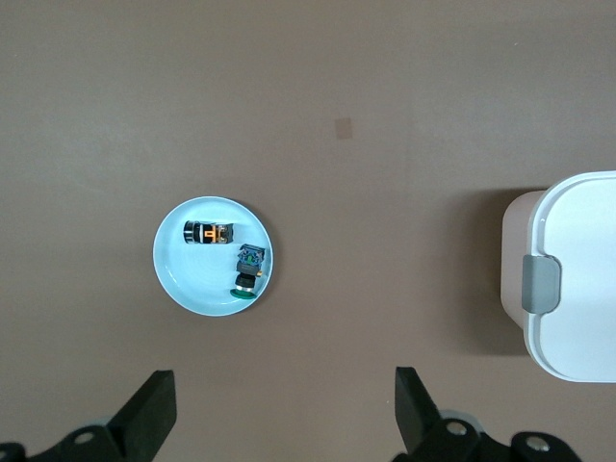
Q1. Would the light blue plate go between two walls 30 cm apart?
1. Yes
2. No
A1. 1. Yes

Q2. Need depth of the light blue plate from the camera.
1. 180.2 cm
2. 102.5 cm
3. 316.7 cm
4. 58.3 cm
A2. 4. 58.3 cm

